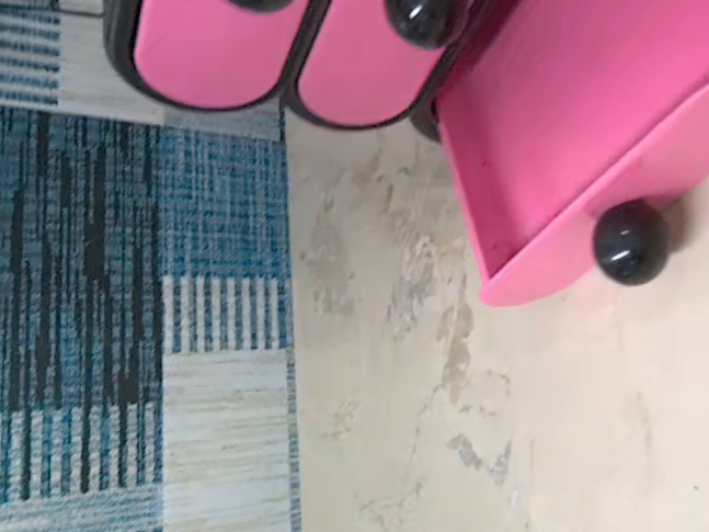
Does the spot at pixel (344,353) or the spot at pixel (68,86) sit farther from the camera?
The spot at pixel (68,86)
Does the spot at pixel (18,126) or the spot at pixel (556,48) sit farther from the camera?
The spot at pixel (18,126)
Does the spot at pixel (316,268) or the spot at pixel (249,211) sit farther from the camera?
The spot at pixel (249,211)
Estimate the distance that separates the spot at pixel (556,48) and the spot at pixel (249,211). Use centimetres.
Approximately 53.8 cm
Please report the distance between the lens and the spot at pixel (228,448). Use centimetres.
Approximately 78.9 cm
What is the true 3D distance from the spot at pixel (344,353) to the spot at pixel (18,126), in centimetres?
Approximately 37.2 cm
